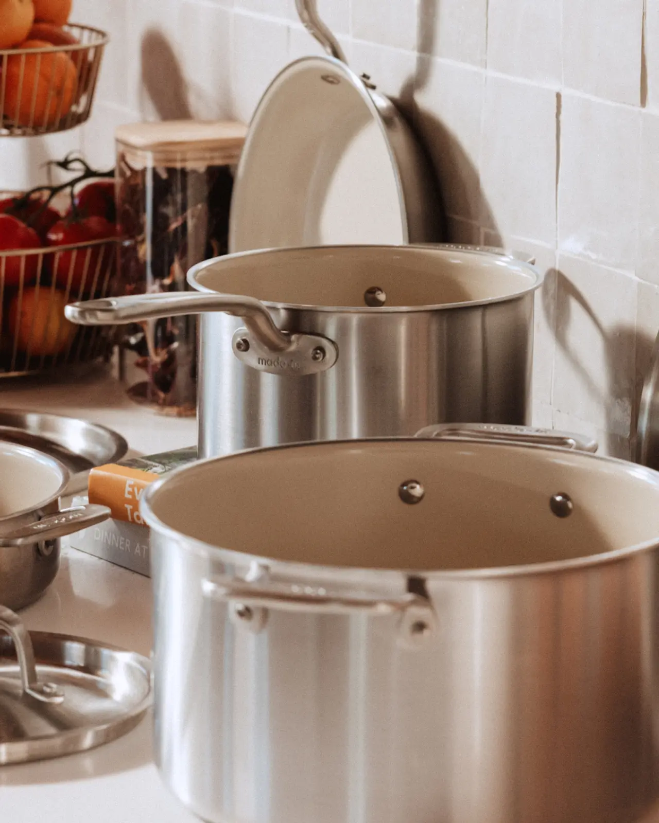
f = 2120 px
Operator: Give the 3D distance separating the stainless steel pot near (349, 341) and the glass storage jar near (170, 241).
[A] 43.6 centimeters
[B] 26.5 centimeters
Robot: [A] 43.6 centimeters
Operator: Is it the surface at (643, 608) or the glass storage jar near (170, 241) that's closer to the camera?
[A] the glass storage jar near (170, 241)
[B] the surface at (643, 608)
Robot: [B] the surface at (643, 608)
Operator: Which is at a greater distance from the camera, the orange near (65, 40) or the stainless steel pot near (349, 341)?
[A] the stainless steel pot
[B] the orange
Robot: [B] the orange
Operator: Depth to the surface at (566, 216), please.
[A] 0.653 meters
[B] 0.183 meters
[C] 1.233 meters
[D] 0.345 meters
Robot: [C] 1.233 meters
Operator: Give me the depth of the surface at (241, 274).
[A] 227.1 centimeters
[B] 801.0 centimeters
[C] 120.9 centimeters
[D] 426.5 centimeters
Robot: [C] 120.9 centimeters
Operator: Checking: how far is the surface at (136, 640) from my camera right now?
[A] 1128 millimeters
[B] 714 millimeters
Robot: [A] 1128 millimeters
